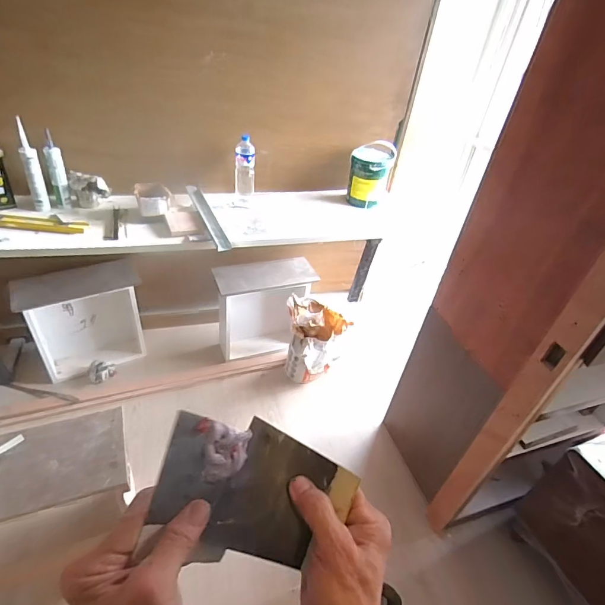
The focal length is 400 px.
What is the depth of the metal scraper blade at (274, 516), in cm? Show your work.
Opposite edges: (307, 446), (268, 560)
True span: about 9.7 cm
Apparent span = sqrt((307 - 268)^2 + (560 - 446)^2) = 120 px
Depth = focal length * true span / apparent span = 400 * 9.7 / 120 = 32.3 cm
